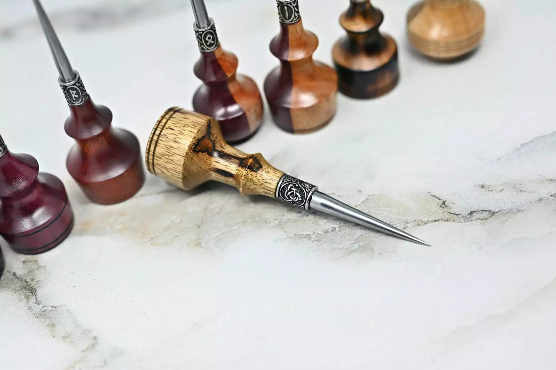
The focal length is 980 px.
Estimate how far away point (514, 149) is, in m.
0.434
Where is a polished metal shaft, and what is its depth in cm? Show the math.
Pixel: (357, 216)
Edges: (311, 197), (429, 245)
Size in the image = sqrt((429 - 311)**2 + (245 - 197)**2) = 127 px
Physical size ~ 5.3 cm
Depth = focal length * physical size / size in the image = 980 * 5.3 / 127 = 40.9 cm
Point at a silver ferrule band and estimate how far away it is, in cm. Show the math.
Pixel: (295, 191)
Edges: (277, 185), (311, 196)
Size in the image = sqrt((311 - 277)**2 + (196 - 185)**2) = 36 px
Physical size ~ 1.5 cm
Depth = focal length * physical size / size in the image = 980 * 1.5 / 36 = 40.8 cm
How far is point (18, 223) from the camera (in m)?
0.415
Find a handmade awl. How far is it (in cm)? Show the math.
Pixel: (252, 174)
Edges: (151, 134), (425, 243)
Size in the image = sqrt((425 - 151)**2 + (243 - 134)**2) = 295 px
Physical size ~ 12.7 cm
Depth = focal length * physical size / size in the image = 980 * 12.7 / 295 = 42.2 cm
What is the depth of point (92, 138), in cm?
42.1
